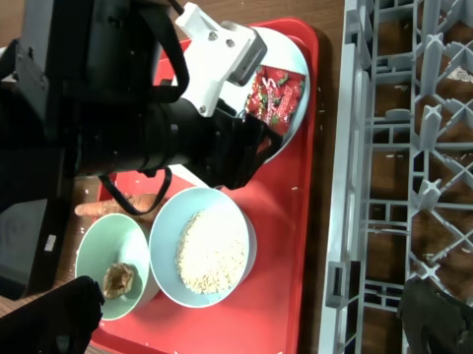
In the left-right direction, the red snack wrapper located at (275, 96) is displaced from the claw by 2.7 cm right.
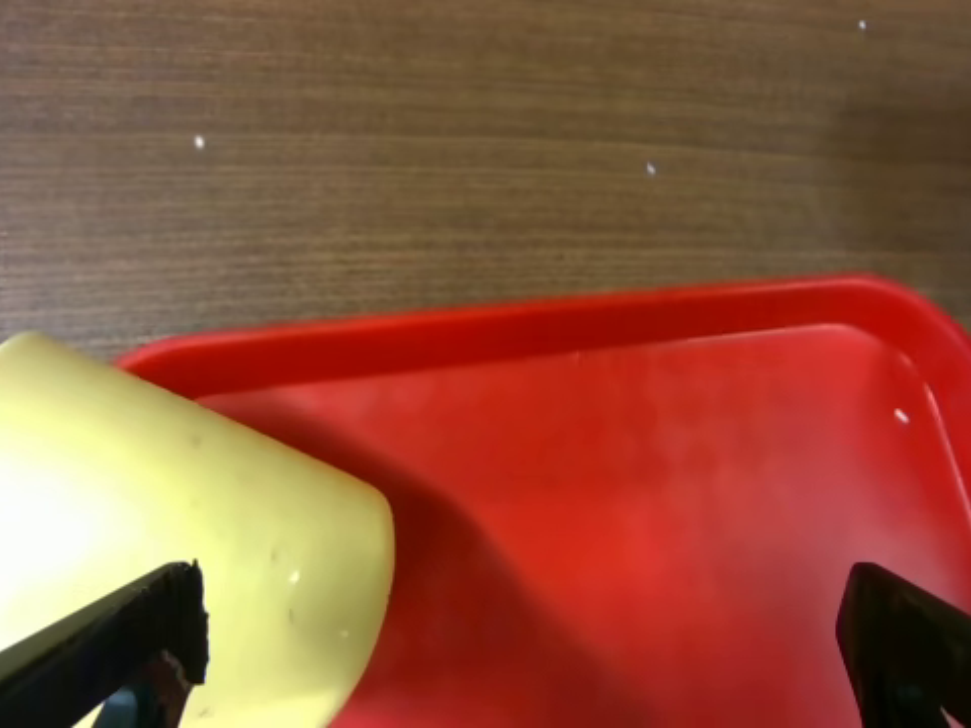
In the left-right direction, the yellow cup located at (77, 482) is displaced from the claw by 7.2 cm left.
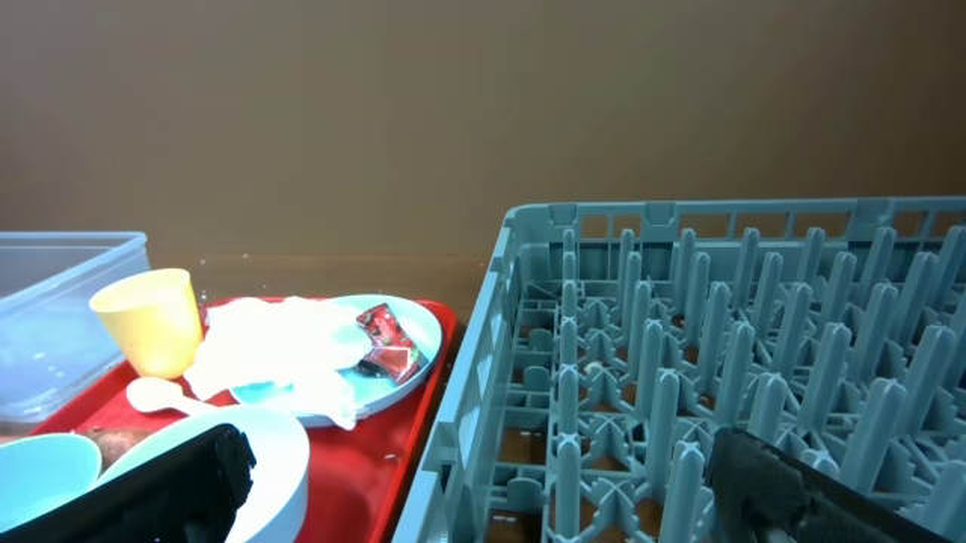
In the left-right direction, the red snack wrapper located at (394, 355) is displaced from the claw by 7.4 cm left.
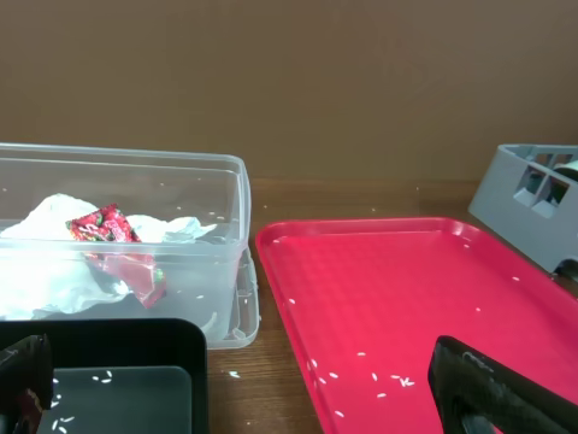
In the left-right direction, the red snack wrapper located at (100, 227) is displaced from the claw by 14.4 cm left.
